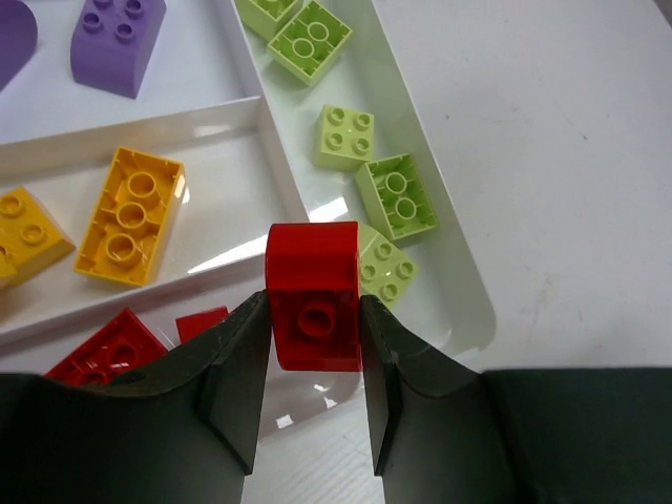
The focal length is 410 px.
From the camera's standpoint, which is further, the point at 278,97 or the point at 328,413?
the point at 278,97

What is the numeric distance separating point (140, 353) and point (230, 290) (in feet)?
0.18

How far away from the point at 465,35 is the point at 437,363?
0.31 meters

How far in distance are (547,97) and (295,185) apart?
0.791ft

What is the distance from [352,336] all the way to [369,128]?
144mm

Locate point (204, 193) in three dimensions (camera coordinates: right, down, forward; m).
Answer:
(-0.074, -0.035, 0.226)

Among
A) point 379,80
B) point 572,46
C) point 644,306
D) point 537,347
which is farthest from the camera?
point 572,46

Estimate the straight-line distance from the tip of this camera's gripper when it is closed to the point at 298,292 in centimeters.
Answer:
1.4

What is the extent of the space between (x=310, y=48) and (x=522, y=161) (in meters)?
0.17

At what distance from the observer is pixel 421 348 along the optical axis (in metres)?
0.09

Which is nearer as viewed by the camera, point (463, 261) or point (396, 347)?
point (396, 347)

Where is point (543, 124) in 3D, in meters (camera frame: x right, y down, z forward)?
(0.160, -0.104, 0.317)

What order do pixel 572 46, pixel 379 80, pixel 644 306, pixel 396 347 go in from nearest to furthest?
pixel 396 347, pixel 379 80, pixel 644 306, pixel 572 46

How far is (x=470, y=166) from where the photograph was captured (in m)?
0.29

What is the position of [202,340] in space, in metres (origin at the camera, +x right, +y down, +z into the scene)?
(-0.033, 0.020, 0.099)

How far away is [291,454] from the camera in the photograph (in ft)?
0.71

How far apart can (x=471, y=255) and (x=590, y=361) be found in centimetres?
14.1

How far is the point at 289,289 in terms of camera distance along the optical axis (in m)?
0.14

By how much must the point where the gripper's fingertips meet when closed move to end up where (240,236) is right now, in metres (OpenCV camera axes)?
(-0.048, -0.028, 0.077)

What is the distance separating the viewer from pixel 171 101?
232mm

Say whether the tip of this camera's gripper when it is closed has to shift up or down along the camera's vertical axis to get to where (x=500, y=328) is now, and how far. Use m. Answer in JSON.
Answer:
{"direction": "down", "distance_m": 0.030}

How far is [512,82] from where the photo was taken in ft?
1.04

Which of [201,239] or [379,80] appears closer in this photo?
[201,239]

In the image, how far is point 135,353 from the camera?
18.1 cm

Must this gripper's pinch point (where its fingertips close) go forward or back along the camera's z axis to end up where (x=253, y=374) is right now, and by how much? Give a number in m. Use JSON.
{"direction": "back", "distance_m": 0.036}

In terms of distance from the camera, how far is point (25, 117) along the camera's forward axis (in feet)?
0.69

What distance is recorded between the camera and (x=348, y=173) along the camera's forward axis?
25.5 centimetres
